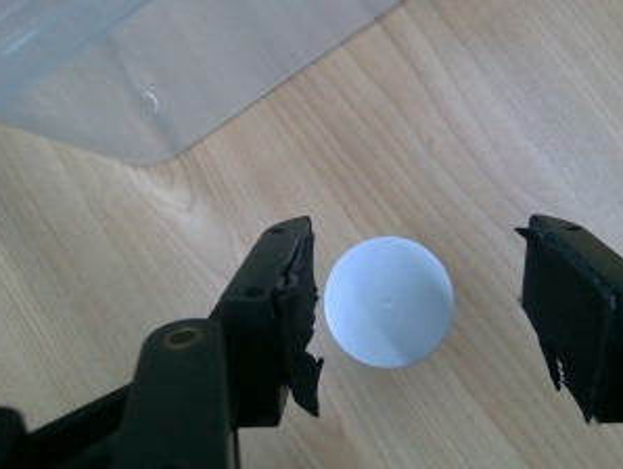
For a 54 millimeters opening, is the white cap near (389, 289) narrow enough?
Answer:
yes
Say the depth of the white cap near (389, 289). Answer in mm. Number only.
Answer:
138
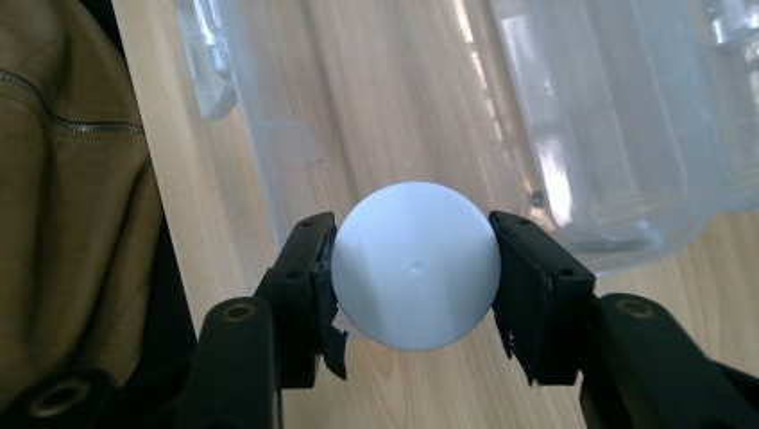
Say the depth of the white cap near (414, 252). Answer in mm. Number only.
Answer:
88
